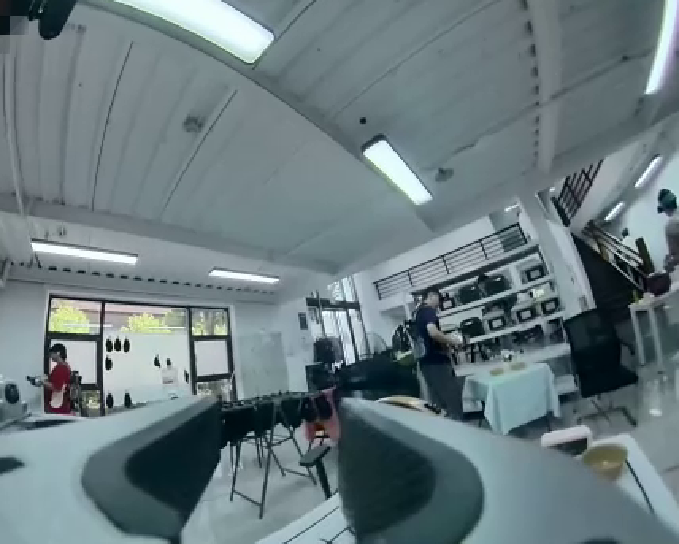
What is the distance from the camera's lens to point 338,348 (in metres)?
5.247

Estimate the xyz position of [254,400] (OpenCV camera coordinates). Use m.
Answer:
(-0.716, 1.158, 1.875)

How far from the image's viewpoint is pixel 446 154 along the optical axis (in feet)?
8.163

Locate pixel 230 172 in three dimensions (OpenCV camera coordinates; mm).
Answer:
(-943, -928, 1936)

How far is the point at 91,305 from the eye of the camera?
2.645m

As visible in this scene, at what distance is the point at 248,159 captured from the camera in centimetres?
187.0

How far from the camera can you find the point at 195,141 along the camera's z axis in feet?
4.985

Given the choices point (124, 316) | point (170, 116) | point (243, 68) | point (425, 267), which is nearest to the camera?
point (243, 68)

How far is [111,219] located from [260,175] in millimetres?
1673

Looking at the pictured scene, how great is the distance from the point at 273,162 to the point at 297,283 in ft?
10.356

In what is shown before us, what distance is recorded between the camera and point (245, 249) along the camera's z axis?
10.350ft

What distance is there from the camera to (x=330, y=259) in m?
4.367

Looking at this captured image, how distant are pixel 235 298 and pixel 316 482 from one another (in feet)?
12.561

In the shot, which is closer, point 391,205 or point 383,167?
point 383,167

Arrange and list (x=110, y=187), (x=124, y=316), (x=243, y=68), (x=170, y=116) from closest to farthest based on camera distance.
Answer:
(x=243, y=68)
(x=170, y=116)
(x=110, y=187)
(x=124, y=316)

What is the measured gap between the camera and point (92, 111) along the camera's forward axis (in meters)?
0.896

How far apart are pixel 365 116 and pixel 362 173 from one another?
0.679 metres

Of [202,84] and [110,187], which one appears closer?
[202,84]

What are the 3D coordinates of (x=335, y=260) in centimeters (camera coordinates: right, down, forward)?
(-7.0, -20.7, 451.2)

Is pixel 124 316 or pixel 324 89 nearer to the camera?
pixel 324 89

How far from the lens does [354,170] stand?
7.836ft

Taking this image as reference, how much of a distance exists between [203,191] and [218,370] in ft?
12.098

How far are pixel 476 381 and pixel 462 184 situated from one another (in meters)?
2.366
